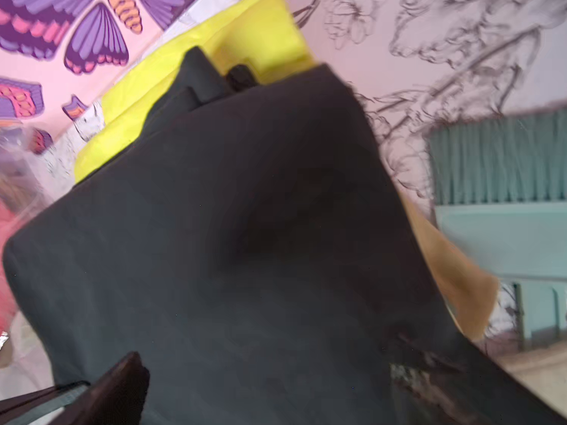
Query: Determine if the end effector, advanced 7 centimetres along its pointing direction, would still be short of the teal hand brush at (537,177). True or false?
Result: true
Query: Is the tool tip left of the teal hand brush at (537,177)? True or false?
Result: true
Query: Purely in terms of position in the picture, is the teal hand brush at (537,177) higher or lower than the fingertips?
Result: higher
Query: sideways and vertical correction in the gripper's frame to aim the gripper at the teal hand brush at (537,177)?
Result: 18.7 centimetres to the right and 3.4 centimetres up
